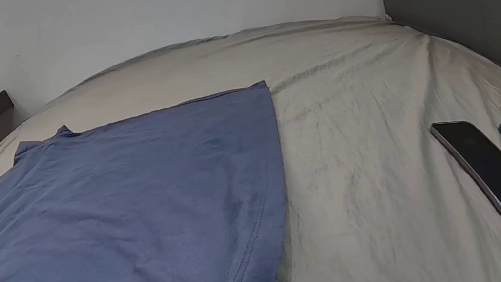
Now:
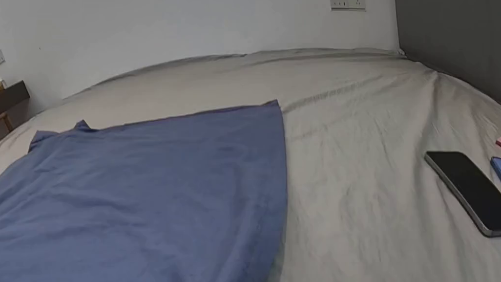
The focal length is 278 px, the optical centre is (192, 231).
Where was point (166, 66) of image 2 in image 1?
[148, 57]
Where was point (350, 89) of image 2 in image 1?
[341, 61]
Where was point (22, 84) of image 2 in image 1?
[4, 94]
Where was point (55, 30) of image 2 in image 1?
[30, 35]
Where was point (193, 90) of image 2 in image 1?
[176, 79]
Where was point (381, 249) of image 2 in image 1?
[394, 244]
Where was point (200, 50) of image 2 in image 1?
[180, 37]
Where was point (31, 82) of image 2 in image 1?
[14, 91]
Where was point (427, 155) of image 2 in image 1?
[433, 127]
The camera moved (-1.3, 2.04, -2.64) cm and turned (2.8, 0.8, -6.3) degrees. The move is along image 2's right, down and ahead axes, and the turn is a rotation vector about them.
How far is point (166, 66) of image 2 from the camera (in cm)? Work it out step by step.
Match in image 1: (148, 57)
Lens distortion: too large to triangulate
Depth: about 128.7 cm
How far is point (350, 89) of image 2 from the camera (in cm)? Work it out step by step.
Match in image 1: (341, 61)
Lens distortion: too large to triangulate
Depth: about 51.5 cm
